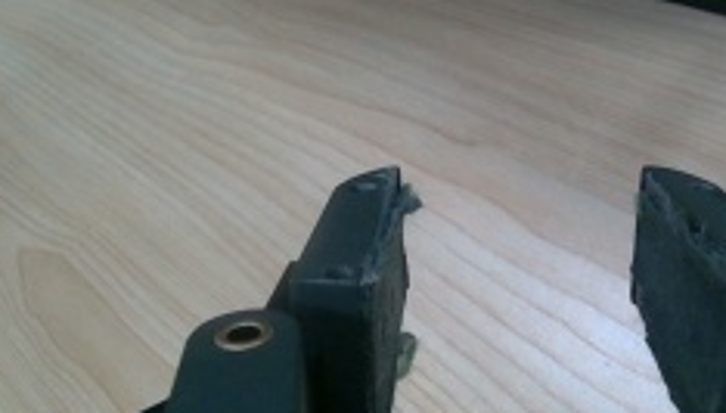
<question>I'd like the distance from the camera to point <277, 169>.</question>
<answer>Looks like 26.3 centimetres.</answer>
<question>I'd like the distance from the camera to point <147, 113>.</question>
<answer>Looks like 31.6 centimetres.</answer>
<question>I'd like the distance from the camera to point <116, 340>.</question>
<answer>Looks like 25.5 centimetres.</answer>
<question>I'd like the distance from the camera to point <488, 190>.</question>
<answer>Looks like 21.7 centimetres.</answer>
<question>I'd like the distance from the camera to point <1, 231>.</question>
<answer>Looks like 31.5 centimetres.</answer>
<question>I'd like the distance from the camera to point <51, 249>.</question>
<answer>Looks like 29.5 centimetres.</answer>
